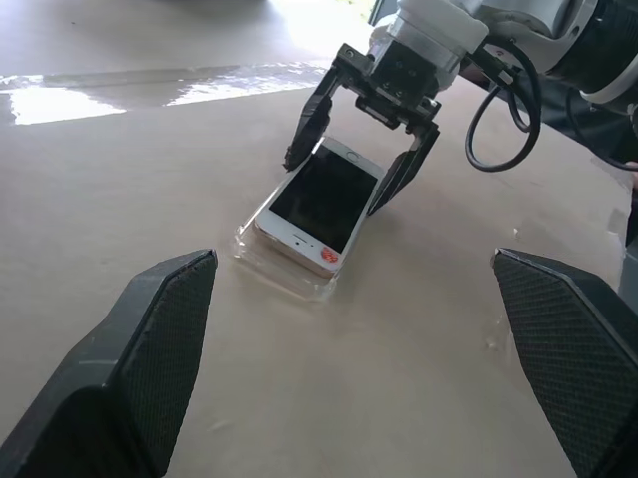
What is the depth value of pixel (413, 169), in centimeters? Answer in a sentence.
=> Pixel (413, 169) has a depth from the camera of 27.2 cm.
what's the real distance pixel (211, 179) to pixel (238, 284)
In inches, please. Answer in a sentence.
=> The distance from pixel (211, 179) to pixel (238, 284) is 3.4 in.
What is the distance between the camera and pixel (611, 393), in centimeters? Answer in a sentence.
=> From where the picture was taken, pixel (611, 393) is about 6.1 cm away.
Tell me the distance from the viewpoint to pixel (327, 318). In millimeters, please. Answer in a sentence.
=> Pixel (327, 318) has a depth from the camera of 200 mm.
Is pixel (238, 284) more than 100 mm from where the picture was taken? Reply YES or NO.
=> YES
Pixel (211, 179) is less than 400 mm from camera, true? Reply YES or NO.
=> YES
